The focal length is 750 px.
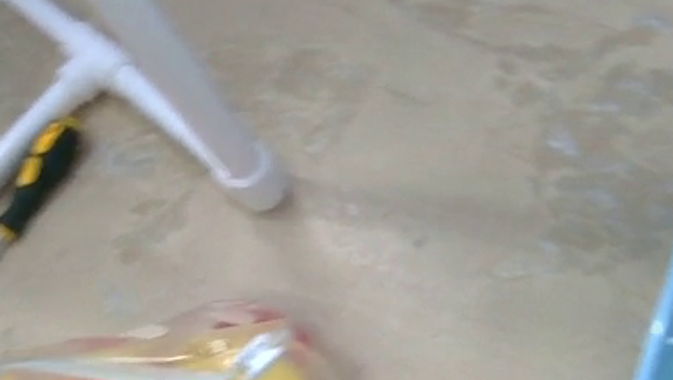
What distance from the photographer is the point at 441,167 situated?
0.503 metres

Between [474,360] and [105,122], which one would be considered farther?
[105,122]

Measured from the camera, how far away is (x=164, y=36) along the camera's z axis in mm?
367

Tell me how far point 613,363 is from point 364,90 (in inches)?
9.88

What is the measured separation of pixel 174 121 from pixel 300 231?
125 millimetres

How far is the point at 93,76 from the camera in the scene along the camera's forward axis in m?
0.581

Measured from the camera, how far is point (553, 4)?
0.541 m

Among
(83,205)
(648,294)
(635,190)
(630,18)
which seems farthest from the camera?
(83,205)

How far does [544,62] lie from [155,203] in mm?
287

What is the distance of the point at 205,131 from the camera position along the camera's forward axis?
43.0 centimetres

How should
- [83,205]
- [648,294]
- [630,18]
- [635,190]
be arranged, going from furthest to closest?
[83,205]
[630,18]
[635,190]
[648,294]

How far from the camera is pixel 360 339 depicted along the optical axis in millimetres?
461

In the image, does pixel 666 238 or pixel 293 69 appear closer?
pixel 666 238

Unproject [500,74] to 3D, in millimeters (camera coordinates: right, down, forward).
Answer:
(109, -76, 525)

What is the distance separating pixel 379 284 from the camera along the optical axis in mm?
475

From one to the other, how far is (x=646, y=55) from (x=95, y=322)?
40.9 cm

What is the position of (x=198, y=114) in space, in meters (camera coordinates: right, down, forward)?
(-0.076, -0.041, 0.415)

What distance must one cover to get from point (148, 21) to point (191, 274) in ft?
0.680

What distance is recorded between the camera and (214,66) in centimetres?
59.3

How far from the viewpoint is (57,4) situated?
2.200ft

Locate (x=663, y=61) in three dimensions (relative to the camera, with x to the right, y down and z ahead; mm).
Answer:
(206, -80, 500)

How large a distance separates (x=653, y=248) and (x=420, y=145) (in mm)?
159

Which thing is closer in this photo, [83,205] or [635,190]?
[635,190]
